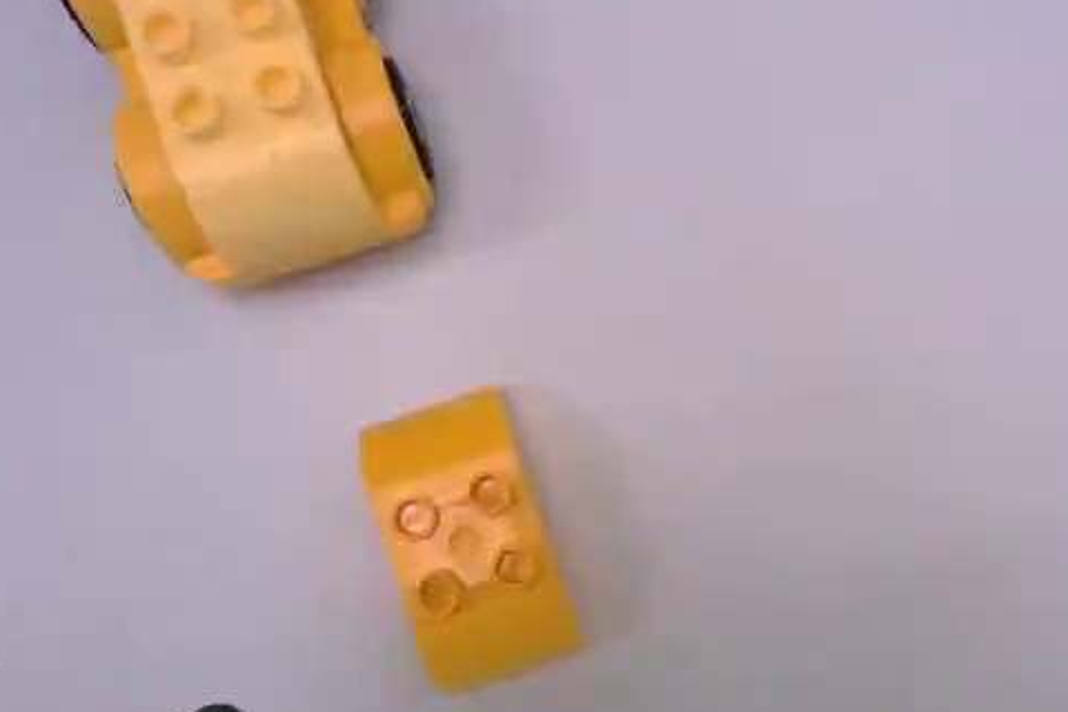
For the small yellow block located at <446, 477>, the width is 3.2 cm.
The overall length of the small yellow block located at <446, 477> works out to 6.1 cm.
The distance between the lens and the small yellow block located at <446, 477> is 18.0 cm.
